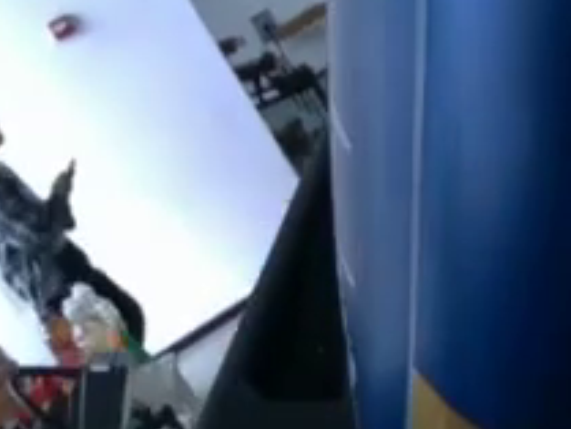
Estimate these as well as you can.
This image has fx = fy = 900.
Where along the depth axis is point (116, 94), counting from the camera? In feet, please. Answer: 13.2 ft
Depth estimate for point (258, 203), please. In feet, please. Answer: 13.6 ft
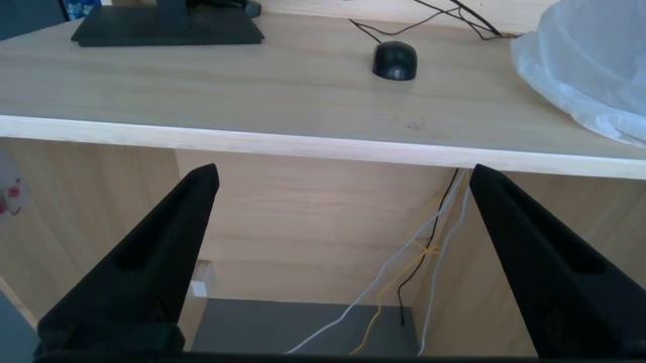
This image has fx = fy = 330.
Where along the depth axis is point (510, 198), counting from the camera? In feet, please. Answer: 0.4 ft
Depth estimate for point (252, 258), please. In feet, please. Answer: 3.3 ft
